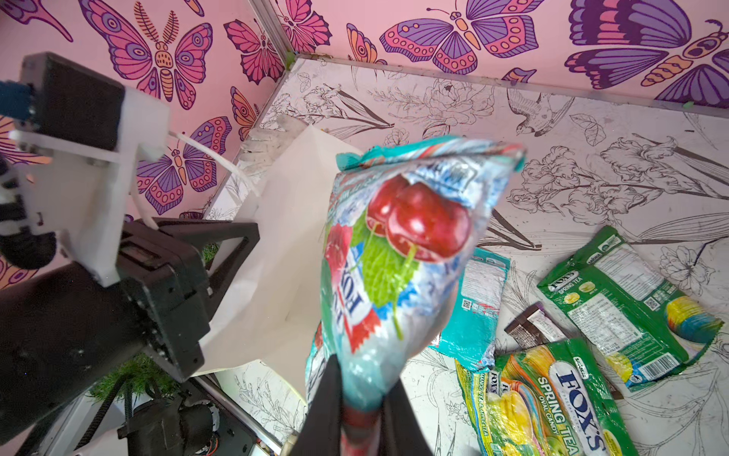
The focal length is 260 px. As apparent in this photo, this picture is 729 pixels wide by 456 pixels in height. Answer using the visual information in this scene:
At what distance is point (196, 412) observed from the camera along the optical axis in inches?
16.22

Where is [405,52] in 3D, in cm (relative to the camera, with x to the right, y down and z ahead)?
(9.2, -37.1, 57.4)

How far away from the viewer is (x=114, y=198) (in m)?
0.119

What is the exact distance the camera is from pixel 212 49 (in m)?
0.554

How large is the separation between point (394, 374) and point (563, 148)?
52.7cm

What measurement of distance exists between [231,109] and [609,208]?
79.4cm

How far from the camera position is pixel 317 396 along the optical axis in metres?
0.073

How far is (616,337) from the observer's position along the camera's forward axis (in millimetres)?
337

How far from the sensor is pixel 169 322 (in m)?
0.125

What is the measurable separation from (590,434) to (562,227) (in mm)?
250

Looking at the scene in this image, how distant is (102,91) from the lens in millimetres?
109

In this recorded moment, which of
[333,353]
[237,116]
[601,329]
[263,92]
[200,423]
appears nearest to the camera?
[333,353]

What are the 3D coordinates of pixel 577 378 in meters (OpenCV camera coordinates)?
(0.265, 0.175, 0.332)

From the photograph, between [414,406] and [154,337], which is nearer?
[154,337]

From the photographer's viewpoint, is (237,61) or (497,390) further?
(237,61)

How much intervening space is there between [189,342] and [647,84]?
2.315ft

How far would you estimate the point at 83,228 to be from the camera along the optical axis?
0.404 ft
